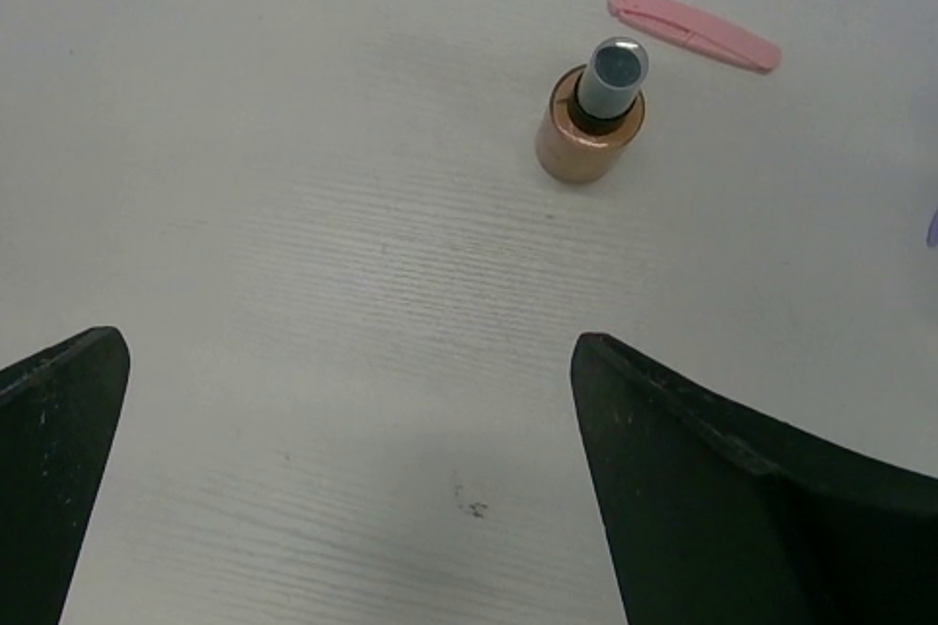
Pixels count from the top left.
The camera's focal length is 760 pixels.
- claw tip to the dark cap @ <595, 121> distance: 6.5 in
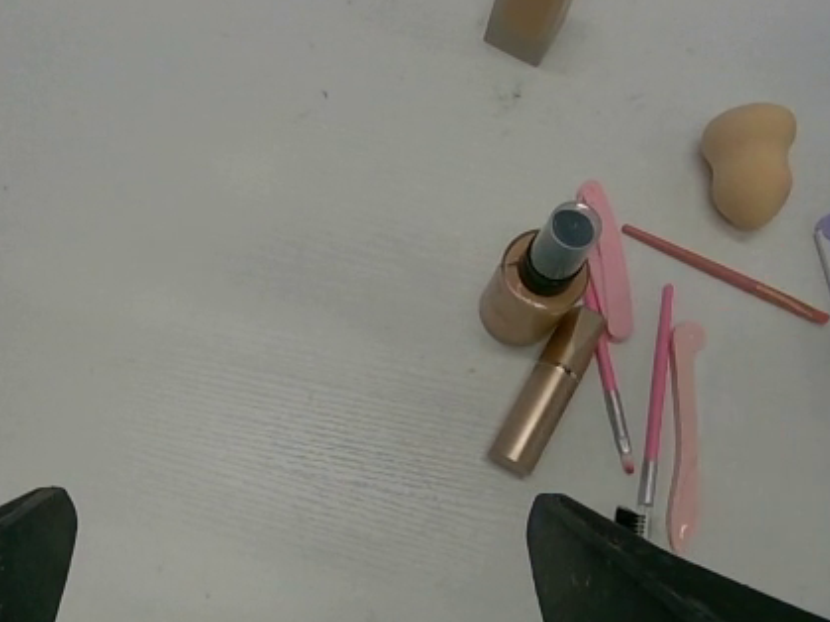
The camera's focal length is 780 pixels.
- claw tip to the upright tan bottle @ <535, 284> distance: 7.3 in
